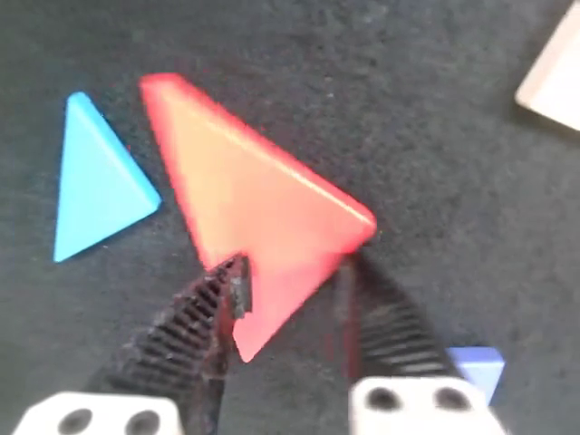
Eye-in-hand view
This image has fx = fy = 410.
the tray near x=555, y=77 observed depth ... 9.5 cm
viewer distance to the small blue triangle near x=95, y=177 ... 11.5 cm
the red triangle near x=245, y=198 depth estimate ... 11.5 cm
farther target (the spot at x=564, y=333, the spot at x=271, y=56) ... The spot at x=564, y=333
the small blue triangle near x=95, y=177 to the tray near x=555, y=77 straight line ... 12.1 cm
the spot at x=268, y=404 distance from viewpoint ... 16.4 cm
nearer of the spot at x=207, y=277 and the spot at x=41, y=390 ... The spot at x=207, y=277
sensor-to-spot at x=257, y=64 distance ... 10.1 cm
